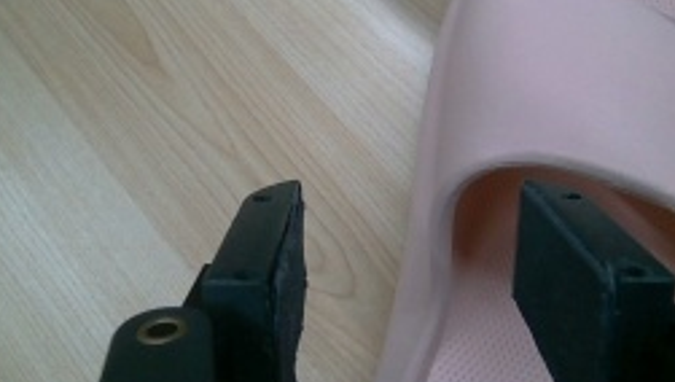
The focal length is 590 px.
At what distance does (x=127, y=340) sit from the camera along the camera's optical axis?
6.9 centimetres

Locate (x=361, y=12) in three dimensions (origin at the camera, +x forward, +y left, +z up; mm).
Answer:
(228, -10, 70)

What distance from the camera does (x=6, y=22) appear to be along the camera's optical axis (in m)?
0.245

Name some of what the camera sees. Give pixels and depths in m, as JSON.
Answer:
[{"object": "strap", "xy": [611, 92], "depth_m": 0.128}]

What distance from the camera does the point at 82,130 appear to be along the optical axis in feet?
0.741

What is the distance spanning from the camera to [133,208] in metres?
0.214

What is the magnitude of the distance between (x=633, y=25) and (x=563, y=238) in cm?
8.9

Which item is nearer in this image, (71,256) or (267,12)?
(71,256)

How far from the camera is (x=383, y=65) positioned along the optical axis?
22.0 centimetres

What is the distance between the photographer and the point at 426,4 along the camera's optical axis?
226 mm

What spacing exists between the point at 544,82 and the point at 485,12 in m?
0.037

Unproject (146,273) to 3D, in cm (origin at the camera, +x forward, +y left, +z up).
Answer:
(20.6, 6.6, -2.9)

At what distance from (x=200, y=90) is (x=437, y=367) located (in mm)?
136

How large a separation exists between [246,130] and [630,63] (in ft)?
0.435

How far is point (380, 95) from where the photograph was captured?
21.6cm

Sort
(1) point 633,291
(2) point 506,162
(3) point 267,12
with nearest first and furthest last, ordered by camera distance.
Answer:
1. (1) point 633,291
2. (2) point 506,162
3. (3) point 267,12

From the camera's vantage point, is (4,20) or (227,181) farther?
(4,20)

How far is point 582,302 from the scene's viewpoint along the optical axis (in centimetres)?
7.7
